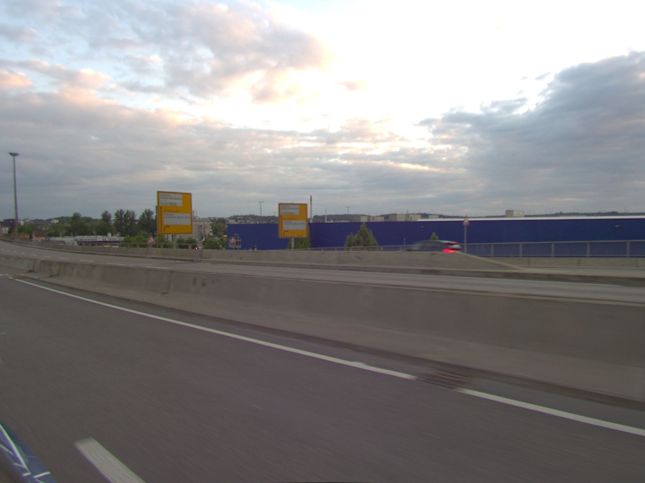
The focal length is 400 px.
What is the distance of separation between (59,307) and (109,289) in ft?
8.59

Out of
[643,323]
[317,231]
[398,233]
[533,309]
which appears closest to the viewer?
[643,323]

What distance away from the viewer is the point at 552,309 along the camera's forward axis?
180 inches

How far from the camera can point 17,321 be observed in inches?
320

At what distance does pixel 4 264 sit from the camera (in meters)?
26.2

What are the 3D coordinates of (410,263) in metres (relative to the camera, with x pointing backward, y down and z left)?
(-16.40, 0.86, -3.60)

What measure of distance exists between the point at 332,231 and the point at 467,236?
24.4 m

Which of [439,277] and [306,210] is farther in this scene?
[306,210]

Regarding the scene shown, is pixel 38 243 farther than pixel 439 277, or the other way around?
pixel 38 243

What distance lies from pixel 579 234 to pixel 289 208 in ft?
114

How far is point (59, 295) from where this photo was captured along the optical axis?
12.4 metres

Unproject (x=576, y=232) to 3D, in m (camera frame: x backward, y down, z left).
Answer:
(-47.87, -1.00, -30.57)

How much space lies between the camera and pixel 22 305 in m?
10.3

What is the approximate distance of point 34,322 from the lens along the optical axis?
806 centimetres

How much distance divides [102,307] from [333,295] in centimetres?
657

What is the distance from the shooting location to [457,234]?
57.2 meters

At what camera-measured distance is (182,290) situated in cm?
1011

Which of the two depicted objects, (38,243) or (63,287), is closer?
(63,287)

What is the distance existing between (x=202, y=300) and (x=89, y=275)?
7.82 metres

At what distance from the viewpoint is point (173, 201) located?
112 ft

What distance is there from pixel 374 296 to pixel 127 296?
771 cm

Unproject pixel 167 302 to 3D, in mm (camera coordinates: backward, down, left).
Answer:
(-9700, 1418, 3697)

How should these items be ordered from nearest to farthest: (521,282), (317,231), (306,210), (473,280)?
(521,282) < (473,280) < (306,210) < (317,231)
